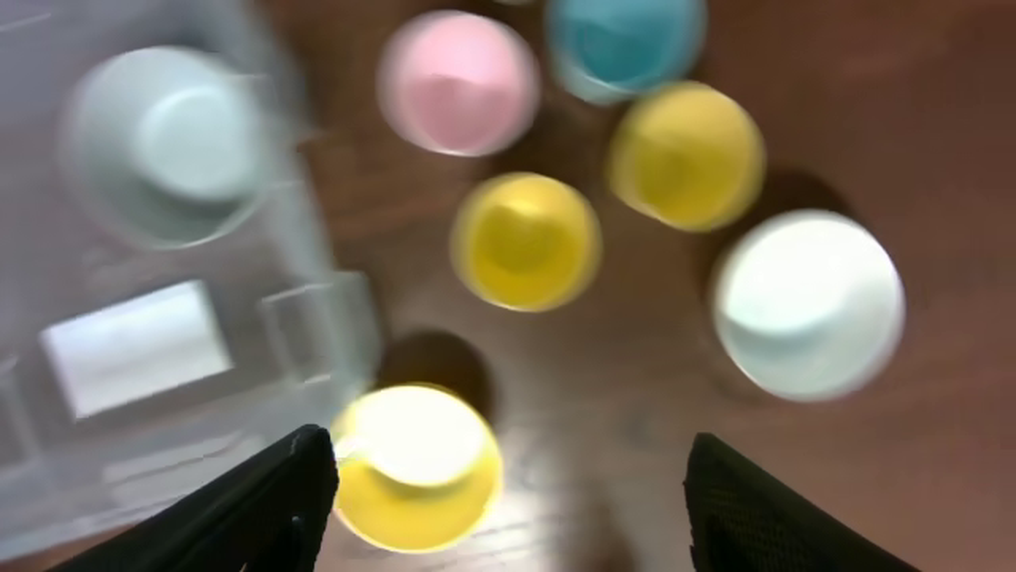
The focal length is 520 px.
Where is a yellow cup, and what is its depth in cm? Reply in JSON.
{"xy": [686, 167], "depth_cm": 32.0}
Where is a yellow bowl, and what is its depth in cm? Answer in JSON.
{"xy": [410, 518], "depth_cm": 37.8}
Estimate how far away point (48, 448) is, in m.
0.389
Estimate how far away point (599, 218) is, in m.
0.373
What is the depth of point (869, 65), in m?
0.361
